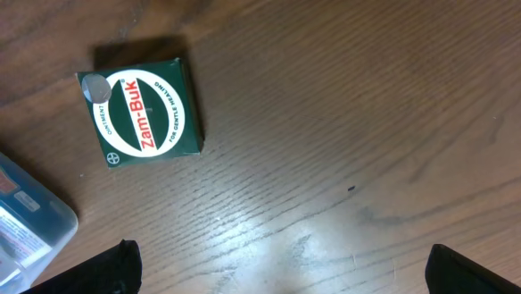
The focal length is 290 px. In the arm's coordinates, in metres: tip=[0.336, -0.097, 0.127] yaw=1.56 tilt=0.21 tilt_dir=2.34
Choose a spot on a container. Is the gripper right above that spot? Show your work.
Container: at (36, 214)
Spot straight below the gripper: (257, 154)
Offset right in the picture ~ -0.158 m
Offset up in the picture ~ -0.036 m
Picture right, in the arm's axes = (cos(yaw), sin(yaw)) = (cos(1.56), sin(1.56)) = (0.011, 1.000)
Picture up, in the arm's axes = (-sin(yaw), cos(yaw)) = (-1.000, 0.011)
Move = offset right * picture right + offset up * picture up = -0.158 * (0.011, 1.000) + (-0.036) * (-1.000, 0.011) = (0.034, -0.158) m
Goal = tip + move = (0.336, -0.097) + (0.034, -0.158) = (0.370, -0.255) m
Distance to move = sqrt(0.034**2 + (-0.158)**2) = 0.162 m
Lined up (within 0.02 m)? 0.162 >= 0.02, so no
